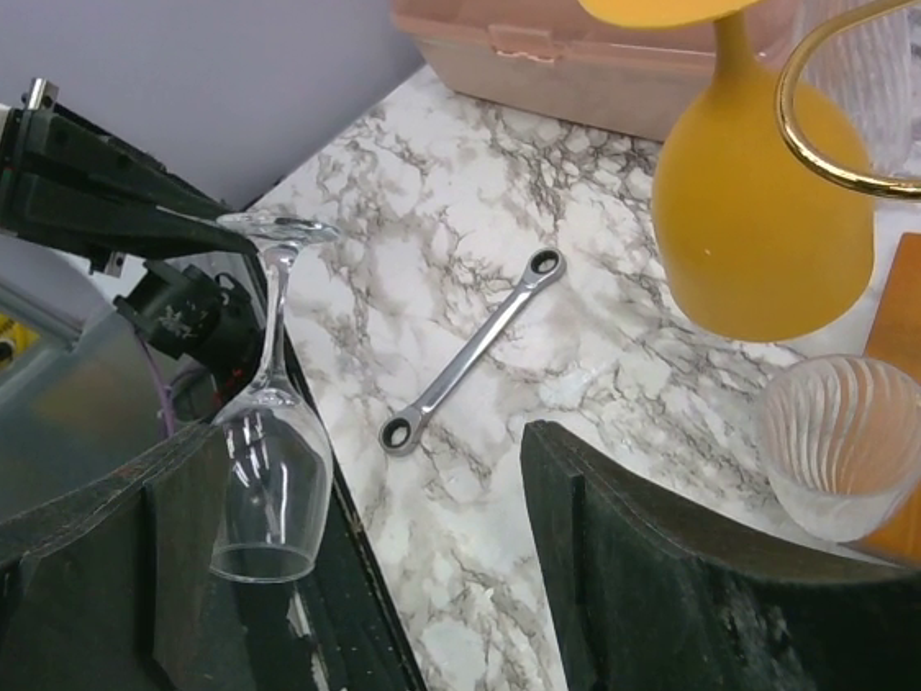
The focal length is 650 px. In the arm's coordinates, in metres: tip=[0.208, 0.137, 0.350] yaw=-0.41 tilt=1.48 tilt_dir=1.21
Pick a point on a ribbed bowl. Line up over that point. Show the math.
Ribbed bowl: at (839, 420)
Spot straight below the gripper: (654, 649)
Error right in the image ≈ 0.113 m
Error up in the image ≈ 0.044 m
Image right, in the arm's axes = (cos(yaw), sin(yaw)) = (cos(-0.41), sin(-0.41)) = (0.917, -0.399)
Image up, in the arm's axes = (-sin(yaw), cos(yaw)) = (0.399, 0.917)
Move = error right · image right + error up · image up = 0.113 · (0.917, -0.399) + 0.044 · (0.399, 0.917) = (0.121, -0.005) m
Target = tip + move = (0.208, 0.137) + (0.121, -0.005) = (0.329, 0.132) m
Length of the move = √(0.121² + (-0.005)²) = 0.121 m
Lined up already (within 0.02 m)? 0.121 ≥ 0.02, so no
